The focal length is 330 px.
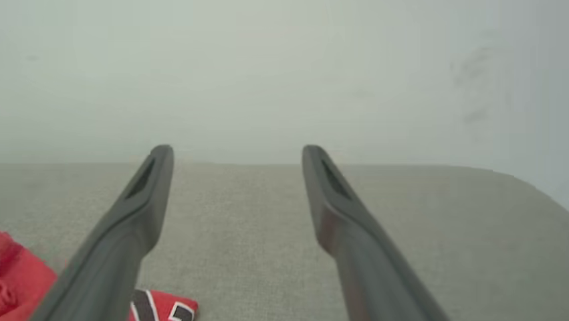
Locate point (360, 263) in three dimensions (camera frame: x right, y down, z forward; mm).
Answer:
(16, 22, 74)

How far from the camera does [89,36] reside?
0.56 metres

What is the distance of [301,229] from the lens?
35.2 centimetres

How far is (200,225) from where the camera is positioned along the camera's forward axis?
34.9cm

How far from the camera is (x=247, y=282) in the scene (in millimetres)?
286

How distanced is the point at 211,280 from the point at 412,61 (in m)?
0.50

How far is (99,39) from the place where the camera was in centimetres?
56.8

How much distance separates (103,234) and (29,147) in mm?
809

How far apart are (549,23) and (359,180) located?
422 mm

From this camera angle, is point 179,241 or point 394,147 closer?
point 179,241

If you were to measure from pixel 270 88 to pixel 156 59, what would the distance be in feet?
0.74

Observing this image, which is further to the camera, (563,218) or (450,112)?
(450,112)

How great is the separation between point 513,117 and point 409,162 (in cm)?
18.7

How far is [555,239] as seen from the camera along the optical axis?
36.8cm

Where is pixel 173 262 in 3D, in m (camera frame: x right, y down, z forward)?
(-0.104, 0.095, 0.300)

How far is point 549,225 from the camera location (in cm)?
39.0

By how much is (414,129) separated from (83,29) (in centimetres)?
65.6

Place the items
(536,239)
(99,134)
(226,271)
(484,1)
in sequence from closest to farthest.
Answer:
(226,271) → (536,239) → (484,1) → (99,134)

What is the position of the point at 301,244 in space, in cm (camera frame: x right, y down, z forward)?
(1.5, 8.1, 33.3)

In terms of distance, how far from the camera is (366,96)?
2.017 feet

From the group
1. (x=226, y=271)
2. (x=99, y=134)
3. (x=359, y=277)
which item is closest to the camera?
(x=359, y=277)

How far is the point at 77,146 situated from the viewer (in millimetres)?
662

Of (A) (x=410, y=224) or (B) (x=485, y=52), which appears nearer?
(A) (x=410, y=224)
